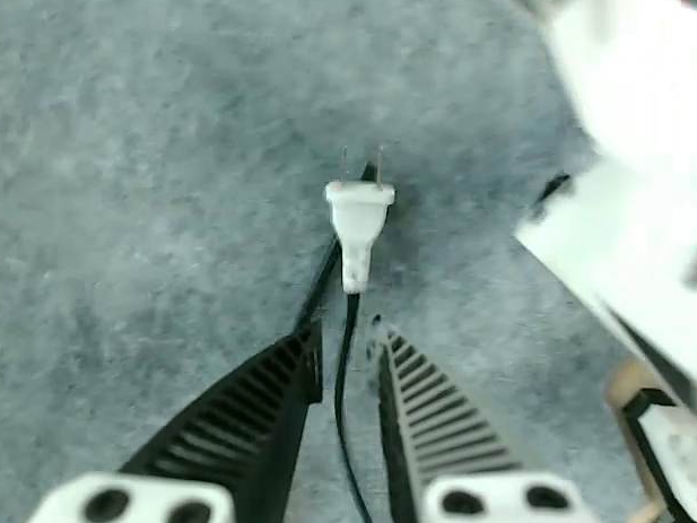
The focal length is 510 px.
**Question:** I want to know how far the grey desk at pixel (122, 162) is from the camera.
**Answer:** The grey desk at pixel (122, 162) is at a depth of 199 millimeters.

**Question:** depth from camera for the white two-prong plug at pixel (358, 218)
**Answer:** The camera depth at the white two-prong plug at pixel (358, 218) is 183 millimeters.

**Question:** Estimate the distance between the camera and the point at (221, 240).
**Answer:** The estimated depth of the point at (221, 240) from the camera is 205 millimeters.

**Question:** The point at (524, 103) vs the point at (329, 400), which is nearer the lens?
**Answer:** Depth-wise, of the point at (524, 103) and the point at (329, 400), the nearer is the point at (524, 103).

